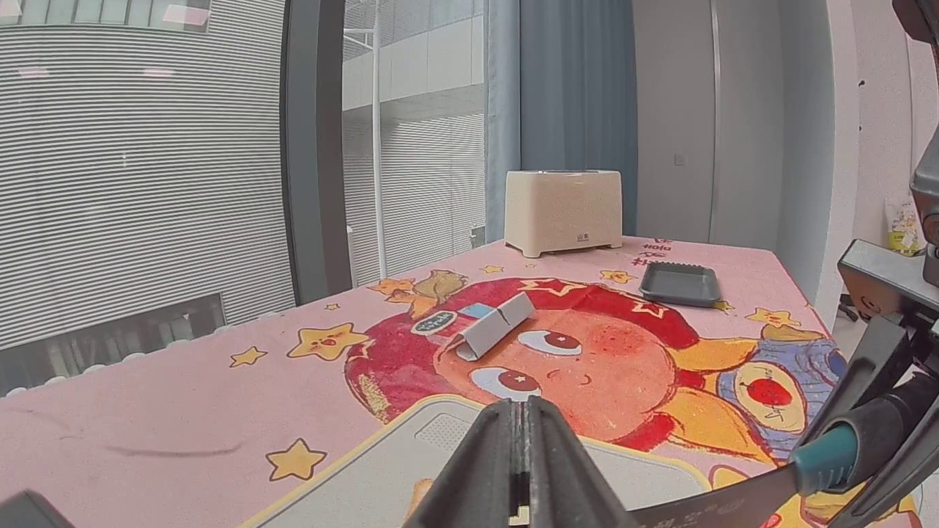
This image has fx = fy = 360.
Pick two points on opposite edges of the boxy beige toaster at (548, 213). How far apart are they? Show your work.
Physical size ≈ 24.5 cm
Endpoints: (505, 213), (621, 213)
Size in the image = 621 - 505 = 116 px
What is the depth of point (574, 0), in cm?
147.5
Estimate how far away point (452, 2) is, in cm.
118.0
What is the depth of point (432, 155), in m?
1.190
